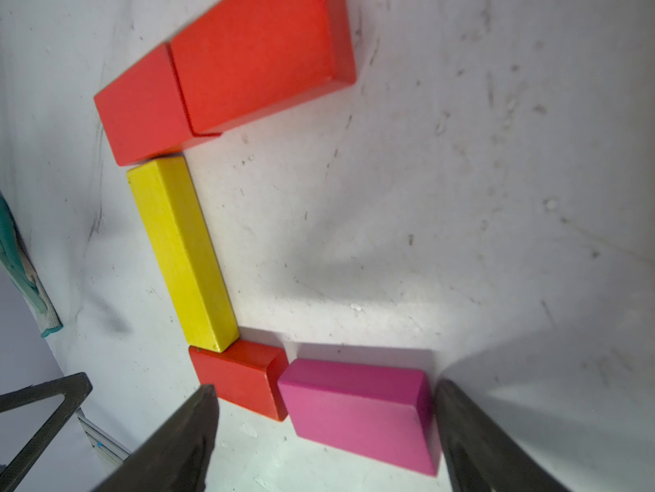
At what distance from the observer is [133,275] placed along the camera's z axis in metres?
0.193

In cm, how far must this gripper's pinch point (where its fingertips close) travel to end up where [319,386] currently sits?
1.3

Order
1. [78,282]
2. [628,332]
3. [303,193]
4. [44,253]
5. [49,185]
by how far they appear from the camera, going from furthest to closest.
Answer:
[44,253]
[78,282]
[49,185]
[303,193]
[628,332]

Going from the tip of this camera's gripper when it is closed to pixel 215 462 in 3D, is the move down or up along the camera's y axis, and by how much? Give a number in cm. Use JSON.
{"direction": "down", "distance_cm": 11.5}

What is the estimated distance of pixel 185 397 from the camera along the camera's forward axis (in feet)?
0.706

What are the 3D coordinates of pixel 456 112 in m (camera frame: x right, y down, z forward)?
(0.033, -0.031, 0.070)

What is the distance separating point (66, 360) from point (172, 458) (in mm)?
488

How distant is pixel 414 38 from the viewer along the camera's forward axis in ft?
0.225

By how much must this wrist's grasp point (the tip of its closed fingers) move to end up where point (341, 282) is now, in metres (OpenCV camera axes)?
(0.006, -0.036, 0.009)

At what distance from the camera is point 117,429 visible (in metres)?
0.371

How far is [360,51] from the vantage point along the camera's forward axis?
0.075 m

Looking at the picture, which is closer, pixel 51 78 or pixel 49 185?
pixel 51 78

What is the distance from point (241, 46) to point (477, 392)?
12.3 cm

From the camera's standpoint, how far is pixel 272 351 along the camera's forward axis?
0.133 meters

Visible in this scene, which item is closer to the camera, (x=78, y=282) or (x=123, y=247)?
(x=123, y=247)

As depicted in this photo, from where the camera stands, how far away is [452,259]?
0.082 metres

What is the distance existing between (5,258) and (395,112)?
474 mm

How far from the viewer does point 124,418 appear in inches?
13.07

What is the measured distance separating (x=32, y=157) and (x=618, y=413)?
366 millimetres

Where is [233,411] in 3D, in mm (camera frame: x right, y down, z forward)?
(-61, 101, 182)

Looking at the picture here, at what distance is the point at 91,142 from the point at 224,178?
0.115 metres

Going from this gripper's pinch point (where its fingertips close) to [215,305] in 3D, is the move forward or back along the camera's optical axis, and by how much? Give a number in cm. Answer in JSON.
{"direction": "forward", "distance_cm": 3.9}

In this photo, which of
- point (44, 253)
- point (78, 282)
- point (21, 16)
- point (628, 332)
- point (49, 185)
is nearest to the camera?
point (628, 332)

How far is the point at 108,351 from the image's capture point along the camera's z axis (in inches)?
10.99

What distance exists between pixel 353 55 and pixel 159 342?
0.222 m

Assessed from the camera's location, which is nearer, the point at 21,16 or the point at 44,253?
the point at 21,16

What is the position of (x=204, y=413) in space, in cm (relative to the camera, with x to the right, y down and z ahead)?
(-3.9, 4.9, 8.7)
